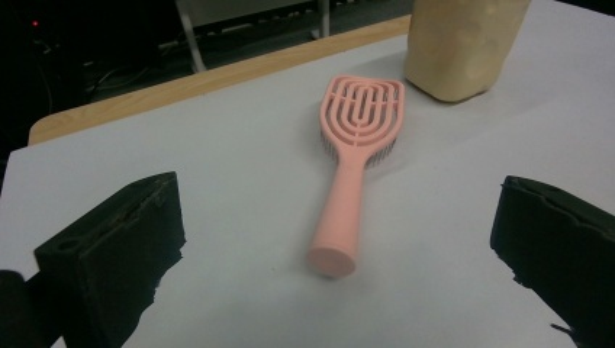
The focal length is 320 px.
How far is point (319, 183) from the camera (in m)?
0.266
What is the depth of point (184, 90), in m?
0.423
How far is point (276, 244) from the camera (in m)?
0.227
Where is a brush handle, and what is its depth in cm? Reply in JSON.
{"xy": [334, 250], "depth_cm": 18.2}
